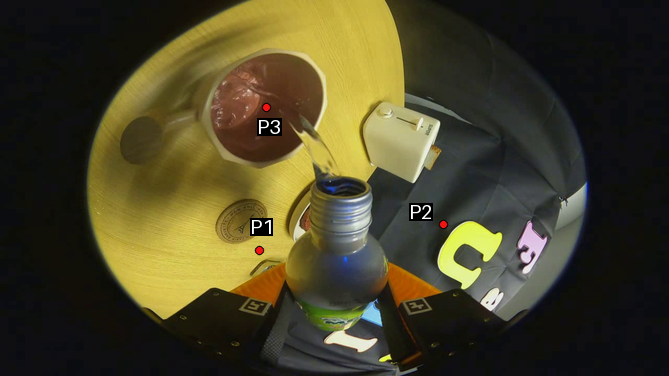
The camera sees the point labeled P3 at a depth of 128 mm.
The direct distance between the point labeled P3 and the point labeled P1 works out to 284 mm.
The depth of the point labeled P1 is 291 mm.
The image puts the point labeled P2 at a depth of 542 mm.
